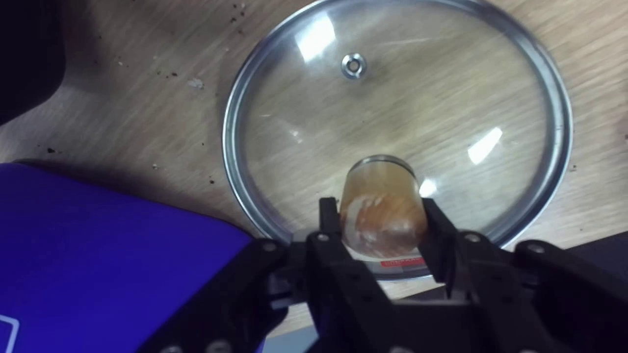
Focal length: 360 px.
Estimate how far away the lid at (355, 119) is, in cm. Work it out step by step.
Physical span ≈ 16.8 cm
Endpoints: (225, 118), (571, 123)
Apparent span = √((571 - 225)² + (123 - 118)²) = 346 px
Distance from the camera = focal length × physical span / apparent span = 360 × 16.8 / 346 = 17.5 cm
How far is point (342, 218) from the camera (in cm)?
15.0
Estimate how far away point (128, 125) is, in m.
0.22
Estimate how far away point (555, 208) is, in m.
0.19
